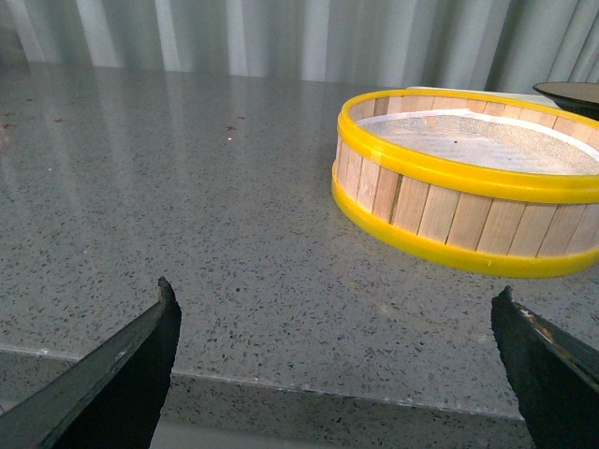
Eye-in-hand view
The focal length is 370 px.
1. How far does the spot at pixel (215, 137) lie from the point of view of this shot, in inches? Round it.
Around 17 inches.
2. The spot at pixel (258, 405) vs the spot at pixel (229, 176): is the first one farther from the camera? Return a boolean.
False
3. distance camera the spot at pixel (439, 386)
Use inches. Round it.
Approximately 6 inches.
4. Taking depth into account, what's the distance between the spot at pixel (439, 386) and the spot at pixel (37, 330), in inches? Round it.
They're about 7 inches apart.
